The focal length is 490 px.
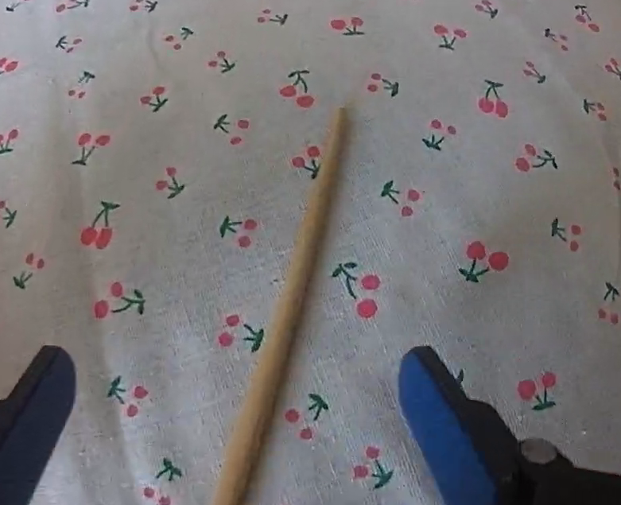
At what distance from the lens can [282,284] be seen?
0.143 meters

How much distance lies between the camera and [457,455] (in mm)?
88

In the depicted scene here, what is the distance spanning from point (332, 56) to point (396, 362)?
0.114 m

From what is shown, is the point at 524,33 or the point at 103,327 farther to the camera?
the point at 524,33

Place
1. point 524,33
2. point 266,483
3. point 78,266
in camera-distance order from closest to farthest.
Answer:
1. point 266,483
2. point 78,266
3. point 524,33

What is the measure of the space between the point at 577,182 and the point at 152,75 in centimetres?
16.5

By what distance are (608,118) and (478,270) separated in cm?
9.4

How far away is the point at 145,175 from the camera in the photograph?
6.22 inches

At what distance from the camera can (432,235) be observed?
0.150 m

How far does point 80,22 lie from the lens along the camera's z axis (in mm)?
185

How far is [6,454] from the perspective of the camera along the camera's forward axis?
69 mm

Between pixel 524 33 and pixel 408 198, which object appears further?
pixel 524 33

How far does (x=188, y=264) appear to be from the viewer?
0.481 feet

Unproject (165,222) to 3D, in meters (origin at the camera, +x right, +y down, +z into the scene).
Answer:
(-0.046, -0.010, 0.152)

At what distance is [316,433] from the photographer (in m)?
0.129

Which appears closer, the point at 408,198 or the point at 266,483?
the point at 266,483

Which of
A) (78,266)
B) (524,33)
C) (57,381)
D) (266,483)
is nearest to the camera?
(57,381)

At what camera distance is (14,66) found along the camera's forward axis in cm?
17.7

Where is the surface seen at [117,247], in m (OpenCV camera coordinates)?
(-0.062, -0.001, 0.148)

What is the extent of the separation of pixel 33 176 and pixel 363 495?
0.507ft

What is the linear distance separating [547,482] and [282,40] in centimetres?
17.2

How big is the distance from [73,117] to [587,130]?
0.200 meters

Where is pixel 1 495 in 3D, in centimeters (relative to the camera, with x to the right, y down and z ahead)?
(-5.1, 4.4, 6.4)
